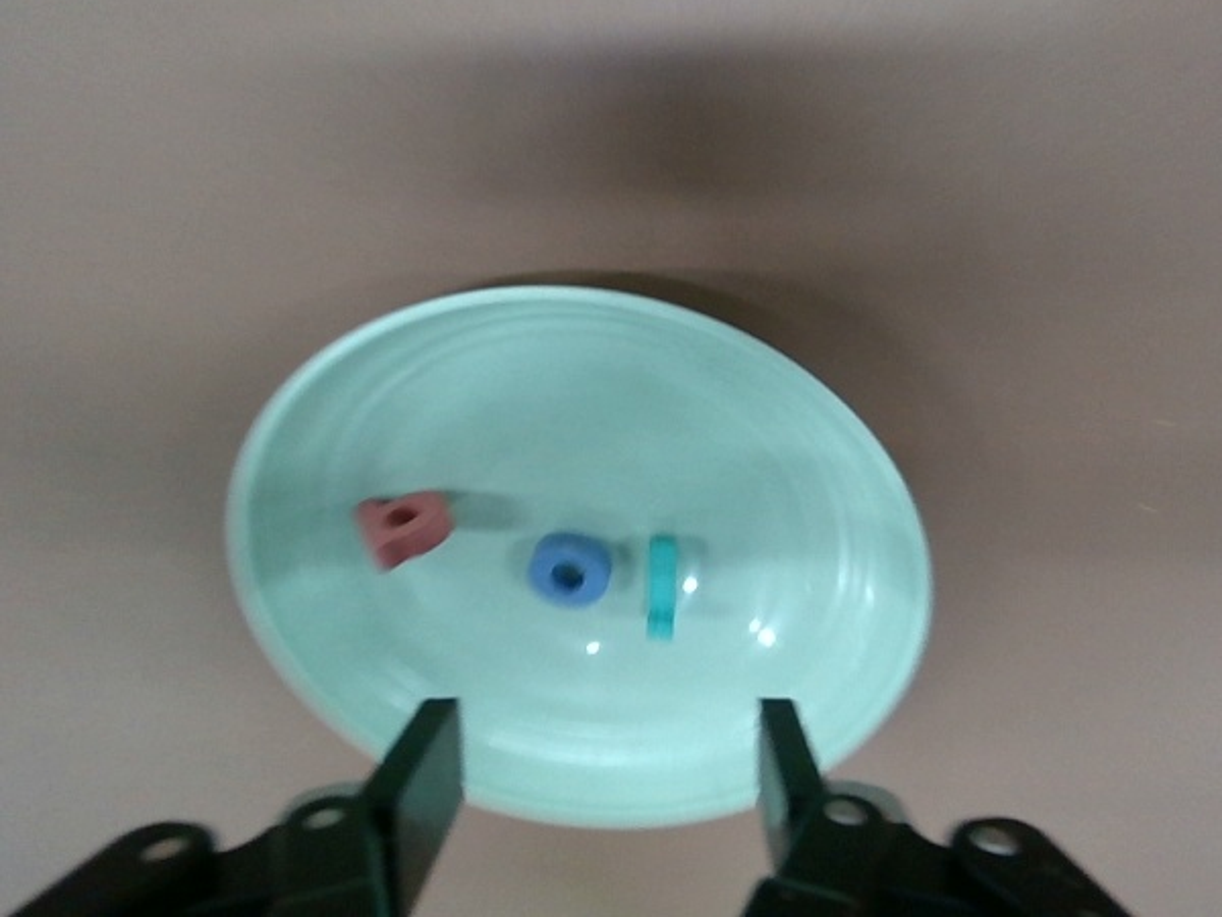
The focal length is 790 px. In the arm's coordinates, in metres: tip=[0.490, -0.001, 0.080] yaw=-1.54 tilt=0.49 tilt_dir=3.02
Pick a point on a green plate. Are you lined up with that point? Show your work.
Green plate: at (408, 369)
Spot straight below the gripper: (644, 497)
Gap right in the picture ≈ -0.063 m
Gap up in the picture ≈ 0.043 m
Picture right, in the arm's axes = (cos(yaw), sin(yaw)) = (cos(-1.54), sin(-1.54)) = (0.031, -1.000)
Picture up, in the arm's axes = (-sin(yaw), cos(yaw)) = (1.000, 0.031)
Move = gap right × picture right + gap up × picture up = -0.063 × (0.031, -1.000) + 0.043 × (1.000, 0.031) = (0.041, 0.064) m
Target = tip + move = (0.490, -0.001) + (0.041, 0.064) = (0.531, 0.063) m
Distance to move = √(0.041² + 0.064²) = 0.076 m
Lined up (within 0.02 m)? 0.076 ≥ 0.02, so no
